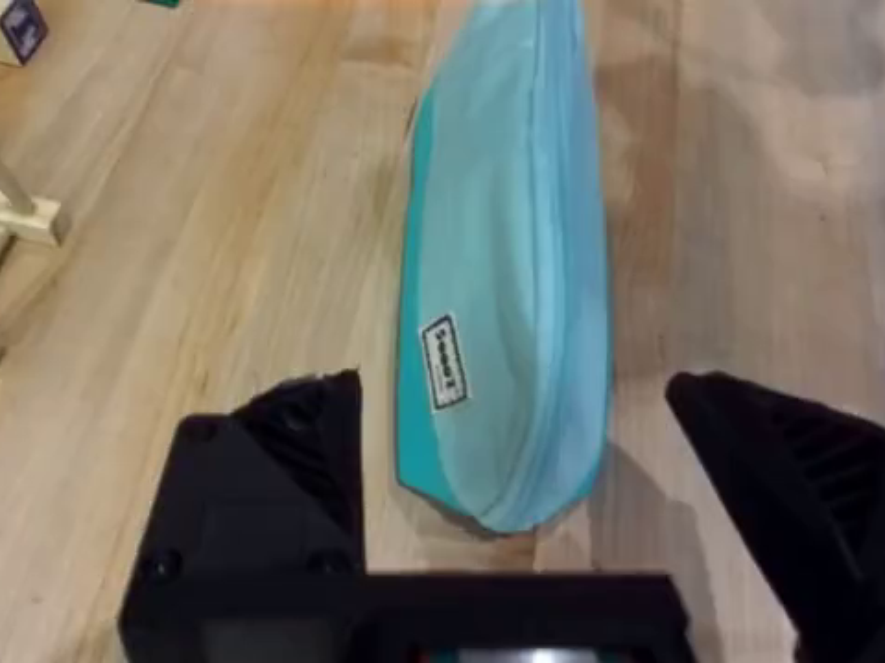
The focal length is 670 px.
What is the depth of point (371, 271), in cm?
31.0
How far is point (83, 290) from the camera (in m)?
0.304
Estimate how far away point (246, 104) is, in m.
0.353
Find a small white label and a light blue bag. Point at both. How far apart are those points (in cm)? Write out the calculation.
Small white label: at (437, 334), depth ≈ 23.9 cm
Light blue bag: at (504, 301), depth ≈ 20.5 cm
Gap in the image plane ≈ 1.9 cm
Depth gap = 23.9 - 20.5 = 3.4 cm
Distance = √(gap in the image plane² + depth gap²) = √(1.9² + 3.4²) = 3.9 cm
